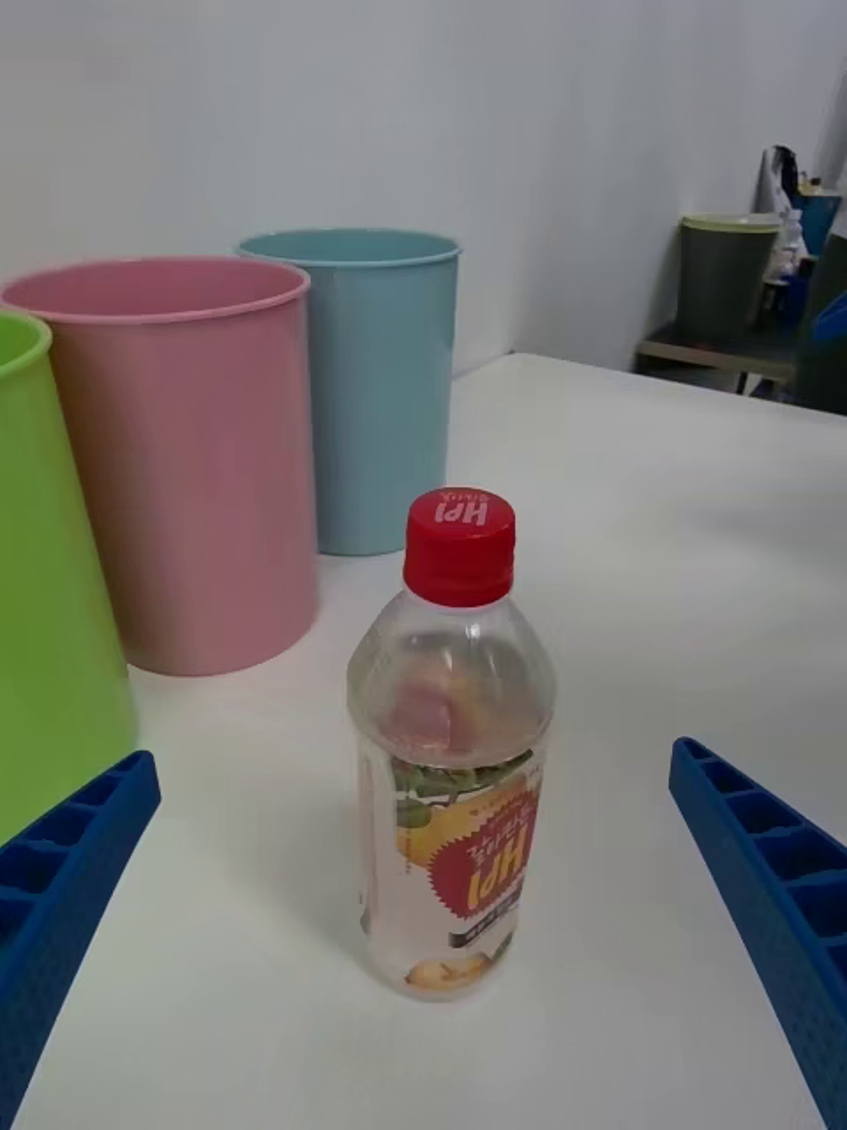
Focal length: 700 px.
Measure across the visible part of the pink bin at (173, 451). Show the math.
Real size ≈ 26.6 cm
Opposite edges: (153, 257), (166, 674)
Size in the image = √((166 - 153)² + (674 - 257)²) = 417 px
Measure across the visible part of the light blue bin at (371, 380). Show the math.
Real size ≈ 26.8 cm
Opposite edges: (349, 228), (349, 557)
Size in the image = 557 - 228 = 329 px
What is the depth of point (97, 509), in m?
0.378
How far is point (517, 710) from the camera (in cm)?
20.3
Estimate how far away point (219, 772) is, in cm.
38.2
